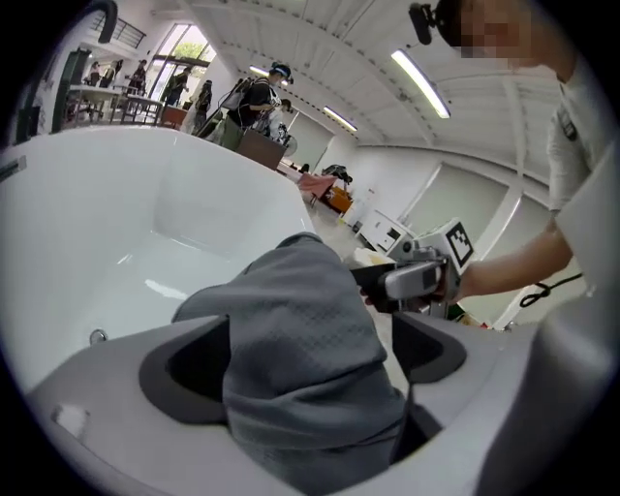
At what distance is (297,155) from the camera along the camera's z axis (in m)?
4.875

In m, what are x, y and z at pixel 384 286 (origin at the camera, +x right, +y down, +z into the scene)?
(0.076, 0.043, 0.144)

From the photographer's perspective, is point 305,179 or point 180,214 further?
point 305,179

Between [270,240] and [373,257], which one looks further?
[373,257]

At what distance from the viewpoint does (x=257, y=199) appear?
625 mm

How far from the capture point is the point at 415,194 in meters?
2.590

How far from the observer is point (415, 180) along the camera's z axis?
8.680 ft

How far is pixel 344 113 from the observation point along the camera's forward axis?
10.586 ft

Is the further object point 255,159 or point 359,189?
point 359,189

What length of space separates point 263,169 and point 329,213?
3133mm

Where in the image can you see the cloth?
[291,320]

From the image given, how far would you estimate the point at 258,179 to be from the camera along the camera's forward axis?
1.993 ft

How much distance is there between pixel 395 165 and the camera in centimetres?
323.1

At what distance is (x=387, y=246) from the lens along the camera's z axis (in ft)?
7.564

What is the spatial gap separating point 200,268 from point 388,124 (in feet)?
15.275

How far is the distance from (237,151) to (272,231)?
121.9cm

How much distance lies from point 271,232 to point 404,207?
10.079ft

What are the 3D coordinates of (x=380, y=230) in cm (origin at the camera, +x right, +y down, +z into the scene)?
(124.8, -29.6, 254.8)
